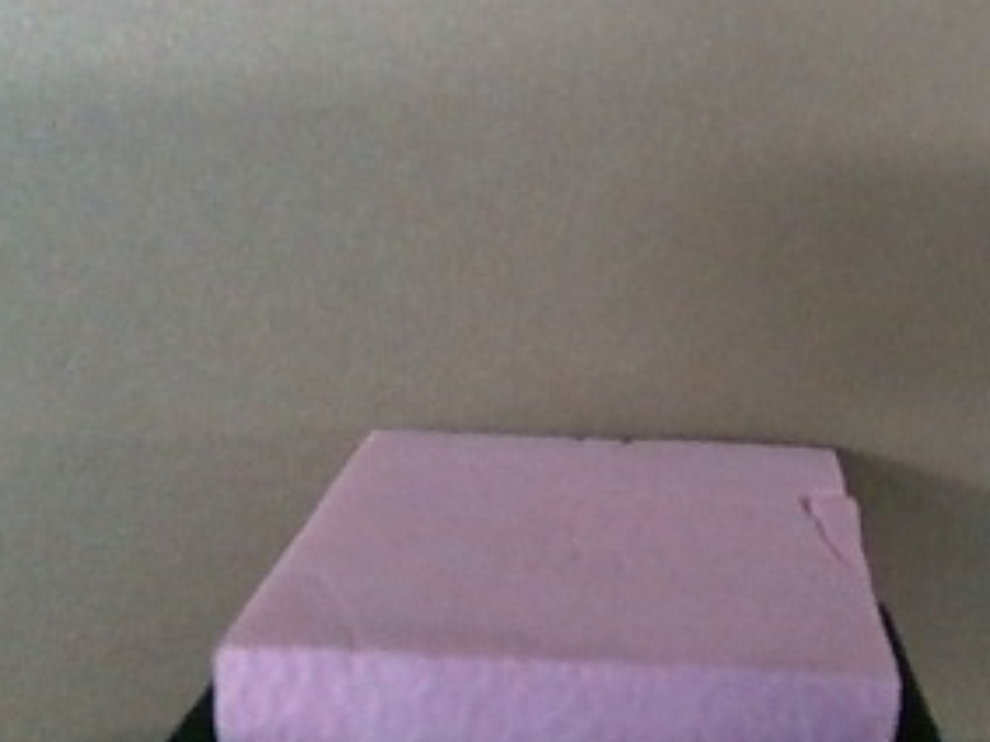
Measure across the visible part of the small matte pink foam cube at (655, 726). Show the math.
True size ≈ 5.8 cm
Endpoints: (218, 726), (893, 726)
Apparent size = 893 − 218 = 675 px
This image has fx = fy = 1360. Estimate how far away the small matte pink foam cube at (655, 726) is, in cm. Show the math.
Distance from the camera = focal length × true size ÷ apparent size = 1360 × 5.8 ÷ 675 = 11.7 cm
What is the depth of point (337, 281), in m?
0.172
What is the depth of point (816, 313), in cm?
17.4
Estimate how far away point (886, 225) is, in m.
0.173
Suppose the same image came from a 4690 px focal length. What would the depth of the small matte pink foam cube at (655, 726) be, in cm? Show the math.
Distance from the camera = focal length × true size ÷ apparent size = 4690 × 5.8 ÷ 675 = 40.3 cm
